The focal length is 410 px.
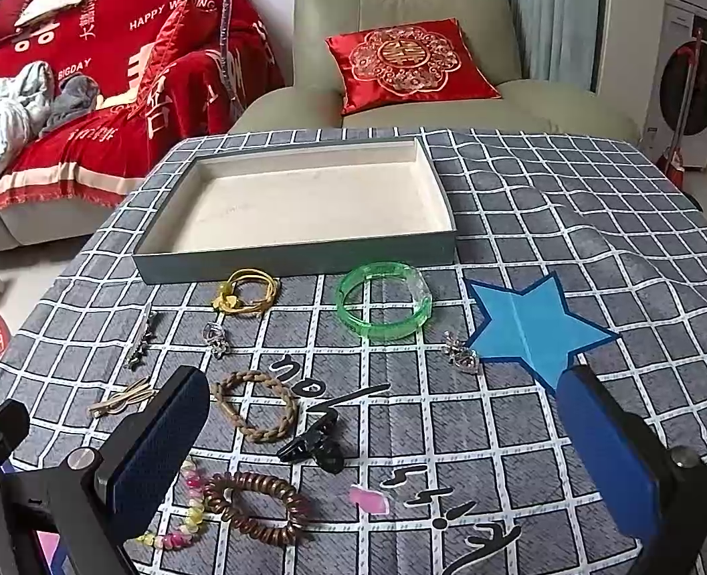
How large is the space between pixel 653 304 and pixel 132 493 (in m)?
0.375

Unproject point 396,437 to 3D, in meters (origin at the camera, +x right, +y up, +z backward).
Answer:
(0.025, -0.091, -0.238)

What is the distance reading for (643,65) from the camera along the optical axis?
99.0 centimetres

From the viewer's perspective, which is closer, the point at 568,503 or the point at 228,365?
the point at 568,503

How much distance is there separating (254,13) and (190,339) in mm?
1606

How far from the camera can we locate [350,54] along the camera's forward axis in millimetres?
1039

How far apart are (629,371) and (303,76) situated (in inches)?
50.44

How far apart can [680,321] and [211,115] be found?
3.431 feet

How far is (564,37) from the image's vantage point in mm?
992

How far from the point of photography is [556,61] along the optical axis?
108.3cm

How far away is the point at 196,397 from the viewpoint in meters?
0.100

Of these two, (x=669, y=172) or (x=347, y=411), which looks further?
(x=669, y=172)

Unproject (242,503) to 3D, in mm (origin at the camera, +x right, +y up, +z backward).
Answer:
(-65, -125, -208)

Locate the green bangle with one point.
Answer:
[384,300]

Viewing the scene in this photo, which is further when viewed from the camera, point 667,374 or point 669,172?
point 669,172

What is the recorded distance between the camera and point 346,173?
48.7 cm

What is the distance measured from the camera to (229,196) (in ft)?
1.525

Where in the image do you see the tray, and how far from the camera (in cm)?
(295,255), 33.8 cm

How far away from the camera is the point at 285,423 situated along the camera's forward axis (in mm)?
242
